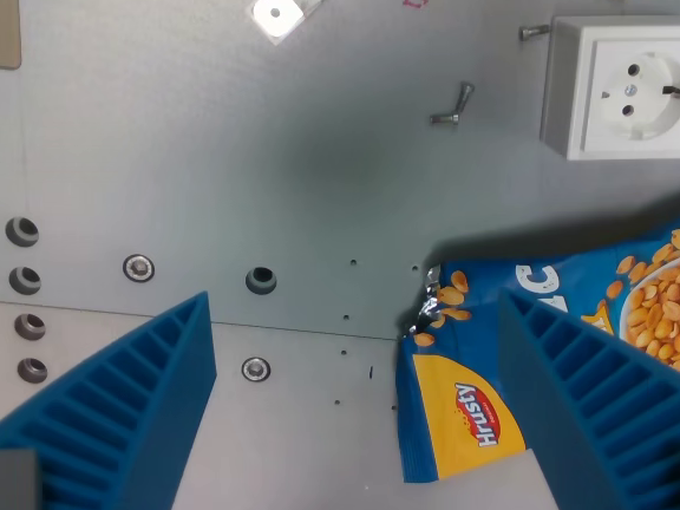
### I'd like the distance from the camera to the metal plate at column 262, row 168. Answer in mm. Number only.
466

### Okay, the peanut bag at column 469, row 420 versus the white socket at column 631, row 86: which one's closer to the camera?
white socket

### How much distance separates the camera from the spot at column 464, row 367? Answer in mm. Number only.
485

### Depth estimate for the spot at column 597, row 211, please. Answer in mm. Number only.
482

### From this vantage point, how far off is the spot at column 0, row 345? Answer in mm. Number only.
525

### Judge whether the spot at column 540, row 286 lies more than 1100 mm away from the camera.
No

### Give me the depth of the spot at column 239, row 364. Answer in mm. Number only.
535

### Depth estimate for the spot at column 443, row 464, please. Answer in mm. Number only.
524

